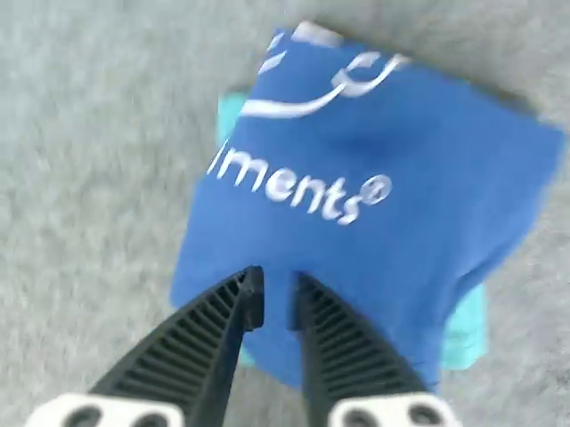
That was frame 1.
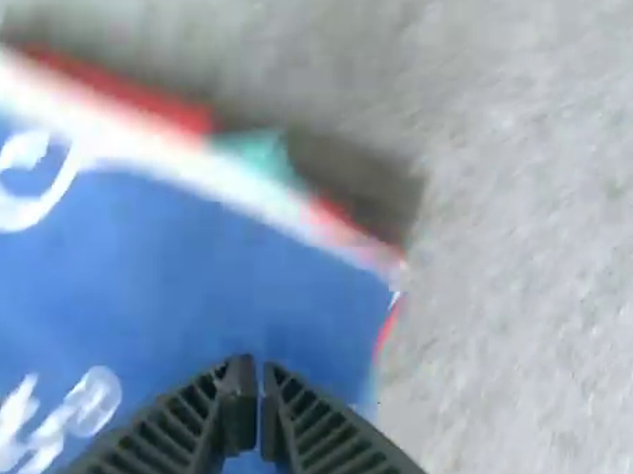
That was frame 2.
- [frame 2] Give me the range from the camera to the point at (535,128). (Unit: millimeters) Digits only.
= 265
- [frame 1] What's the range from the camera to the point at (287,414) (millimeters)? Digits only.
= 280
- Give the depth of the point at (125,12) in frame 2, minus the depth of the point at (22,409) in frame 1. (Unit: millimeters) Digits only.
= -37
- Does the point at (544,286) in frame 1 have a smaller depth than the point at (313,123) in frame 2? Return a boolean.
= False
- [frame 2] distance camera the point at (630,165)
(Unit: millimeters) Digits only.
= 273
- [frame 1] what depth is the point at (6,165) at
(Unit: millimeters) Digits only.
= 264
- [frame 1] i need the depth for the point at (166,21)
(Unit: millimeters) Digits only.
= 265
